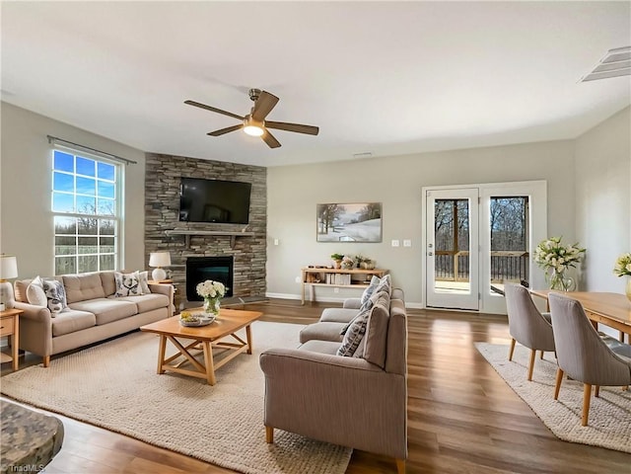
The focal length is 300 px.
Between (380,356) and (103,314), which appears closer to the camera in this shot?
(380,356)

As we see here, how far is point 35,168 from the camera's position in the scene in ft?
12.4

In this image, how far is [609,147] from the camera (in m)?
3.80

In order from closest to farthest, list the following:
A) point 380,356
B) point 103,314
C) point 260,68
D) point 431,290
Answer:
point 380,356
point 260,68
point 103,314
point 431,290

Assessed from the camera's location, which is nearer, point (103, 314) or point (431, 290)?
point (103, 314)

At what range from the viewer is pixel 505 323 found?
4555mm

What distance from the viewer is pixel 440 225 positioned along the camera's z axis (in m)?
5.39

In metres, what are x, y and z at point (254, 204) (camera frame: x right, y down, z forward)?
(-1.31, -0.69, 6.41)

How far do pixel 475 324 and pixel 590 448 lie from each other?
2.75m

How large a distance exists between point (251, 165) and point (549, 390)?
582cm

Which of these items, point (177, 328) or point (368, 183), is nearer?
point (177, 328)

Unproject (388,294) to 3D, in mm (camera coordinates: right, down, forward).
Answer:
(623, 489, 2514)

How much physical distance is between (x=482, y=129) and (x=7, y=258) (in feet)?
19.3

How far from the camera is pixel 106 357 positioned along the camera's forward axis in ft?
10.3

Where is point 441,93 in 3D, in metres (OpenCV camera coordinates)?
(1.32, -1.51, 3.11)

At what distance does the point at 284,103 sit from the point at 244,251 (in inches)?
143

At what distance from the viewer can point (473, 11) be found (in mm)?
2004

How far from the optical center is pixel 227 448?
71.5 inches

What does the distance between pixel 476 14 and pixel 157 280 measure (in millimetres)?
5176

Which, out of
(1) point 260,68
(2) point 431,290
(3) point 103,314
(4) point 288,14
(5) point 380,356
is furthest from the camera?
(2) point 431,290

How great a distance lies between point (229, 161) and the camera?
238 inches

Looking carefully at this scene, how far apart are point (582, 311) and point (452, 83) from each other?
2.25 metres

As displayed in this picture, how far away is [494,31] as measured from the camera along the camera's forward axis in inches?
86.4
